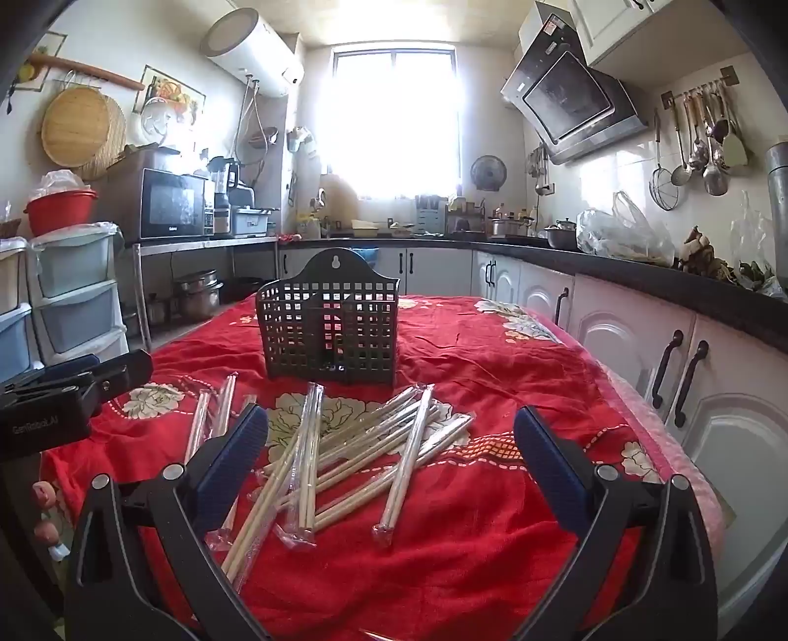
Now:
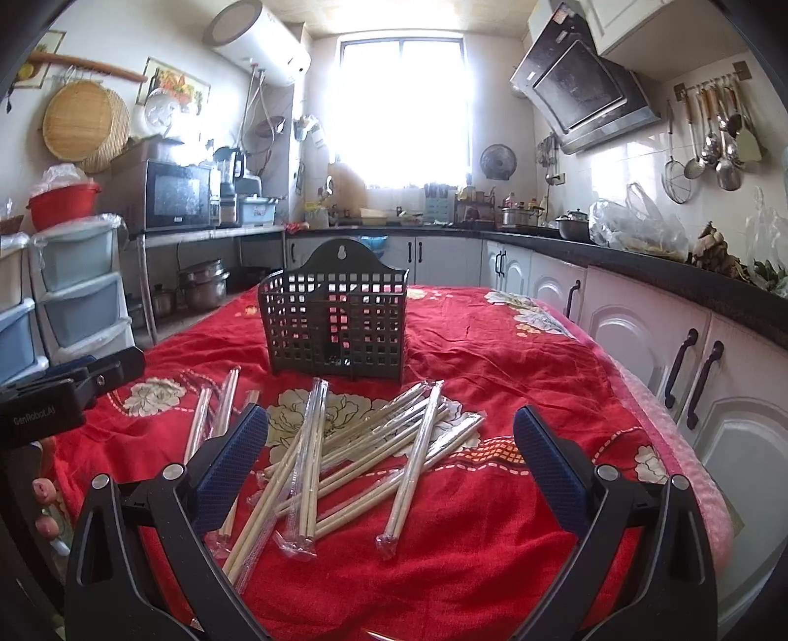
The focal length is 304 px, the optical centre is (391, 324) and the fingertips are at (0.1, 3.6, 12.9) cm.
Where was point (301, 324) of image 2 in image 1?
[296, 331]
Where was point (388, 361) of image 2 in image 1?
[381, 366]
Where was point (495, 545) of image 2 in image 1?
[486, 534]
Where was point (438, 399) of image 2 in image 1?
[430, 401]
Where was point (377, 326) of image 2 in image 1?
[370, 333]
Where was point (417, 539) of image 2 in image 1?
[412, 529]
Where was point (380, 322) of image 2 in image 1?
[373, 329]
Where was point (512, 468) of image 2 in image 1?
[501, 463]
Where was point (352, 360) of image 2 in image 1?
[346, 366]
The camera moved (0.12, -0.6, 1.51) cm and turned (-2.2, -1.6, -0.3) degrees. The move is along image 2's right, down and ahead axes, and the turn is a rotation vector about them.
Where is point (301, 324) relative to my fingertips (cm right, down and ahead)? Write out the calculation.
Match in image 1: (296, 331)
Lens distortion: small
With the camera's turn undone = (296, 331) rotated by (2.2, 1.6, 0.3) degrees = (305, 319)
Parallax in y = 319 − 324 = -5 px, too small to triangulate
Estimated depth ≈ 34.7 cm
Right of the camera ≈ -10.6 cm
Down from the camera ≈ 0.0 cm
From the fingertips = (right, down, depth) − fingertips = (-10.6, 0.0, 34.7) − (0.1, 3.6, 12.9) = (-10.7, -3.6, 21.8) cm
Between the fingers? no
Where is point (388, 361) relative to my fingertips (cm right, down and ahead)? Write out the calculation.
Match in image 1: (381, 366)
Lens distortion: small
With the camera's turn undone = (381, 366) rotated by (2.2, 1.6, 0.3) degrees = (389, 354)
Parallax in y = 354 − 361 = -7 px, too small to triangulate
Estimated depth ≈ 35.2 cm
Right of the camera = (x − centre x) × depth / focal length = (388 − 391) × 35.2 / 304 = -0.3 cm
Down from the camera = (y − centre y) × depth / focal length = (361 − 324) × 35.2 / 304 = 4.3 cm
From the fingertips = (right, down, depth) − fingertips = (-0.3, 4.3, 35.2) − (0.1, 3.6, 12.9) = (-0.4, 0.7, 22.3) cm
Between the fingers? no
